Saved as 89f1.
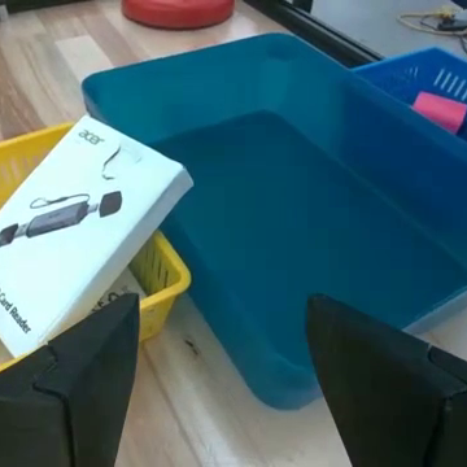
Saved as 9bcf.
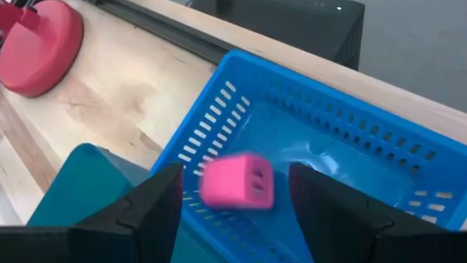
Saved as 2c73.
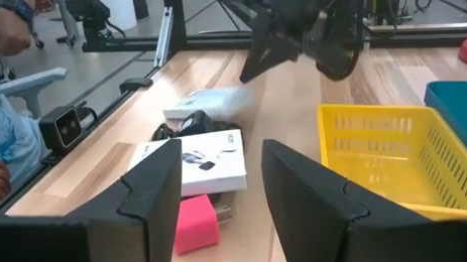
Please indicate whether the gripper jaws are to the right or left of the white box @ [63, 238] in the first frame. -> right
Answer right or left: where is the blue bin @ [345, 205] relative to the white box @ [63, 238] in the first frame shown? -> right
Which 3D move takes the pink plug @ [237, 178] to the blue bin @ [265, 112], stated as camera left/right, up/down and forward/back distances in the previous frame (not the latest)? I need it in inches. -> right 1.1 / up 1.8 / forward 2.3
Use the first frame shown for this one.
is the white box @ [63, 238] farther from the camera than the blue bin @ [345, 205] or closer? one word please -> closer
